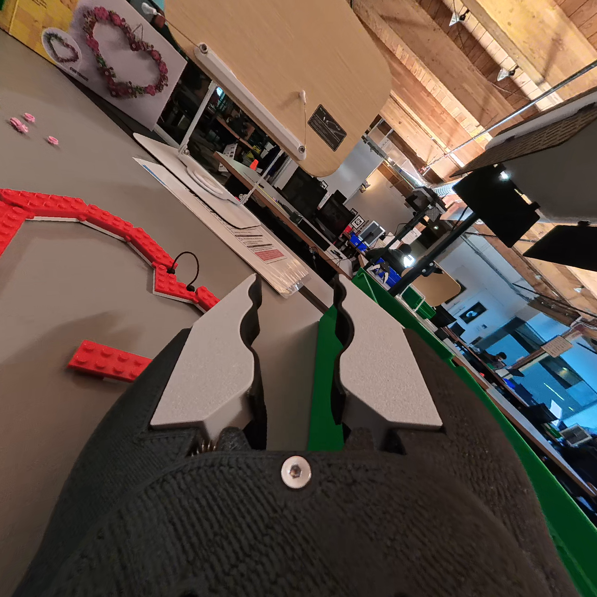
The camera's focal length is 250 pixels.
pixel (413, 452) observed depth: 5.7 cm
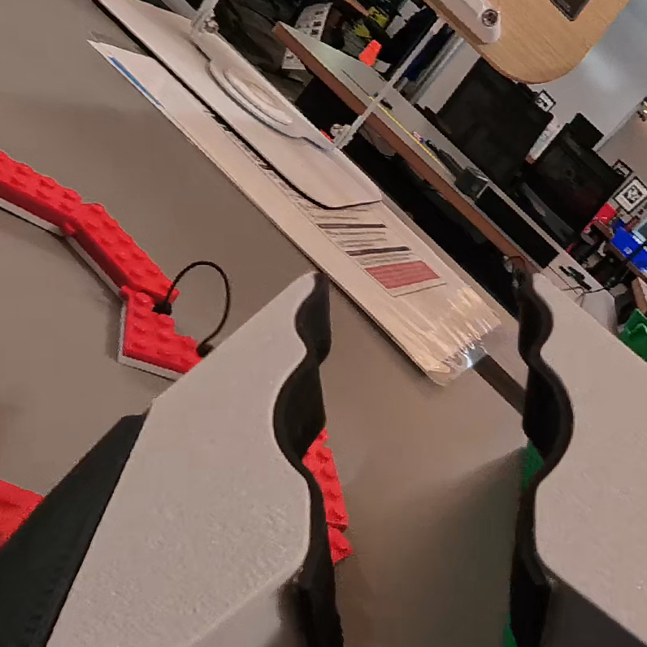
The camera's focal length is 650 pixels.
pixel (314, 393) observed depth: 10.7 cm
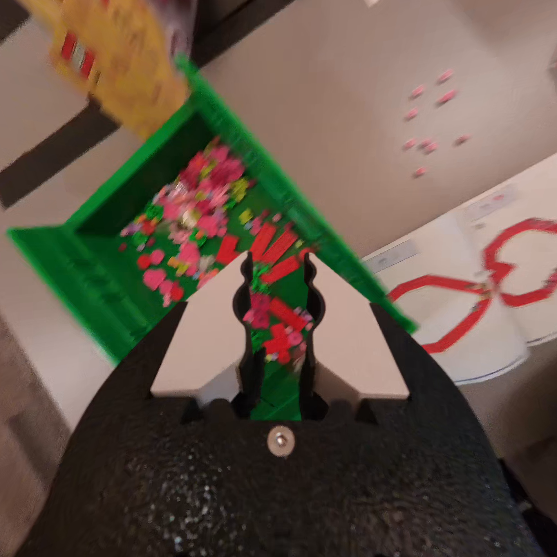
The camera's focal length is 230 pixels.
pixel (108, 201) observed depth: 25.4 cm
